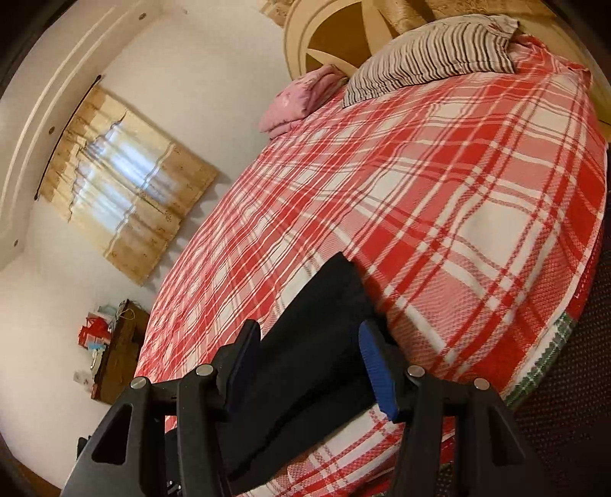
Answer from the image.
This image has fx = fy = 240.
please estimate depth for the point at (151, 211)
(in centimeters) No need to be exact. 194 cm
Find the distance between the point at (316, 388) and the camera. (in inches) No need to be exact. 7 in
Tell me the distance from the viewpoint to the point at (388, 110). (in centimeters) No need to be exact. 45 cm
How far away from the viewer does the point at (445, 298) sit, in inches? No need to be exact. 5 in
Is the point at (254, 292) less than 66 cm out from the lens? Yes
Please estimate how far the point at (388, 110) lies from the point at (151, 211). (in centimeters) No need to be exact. 231 cm
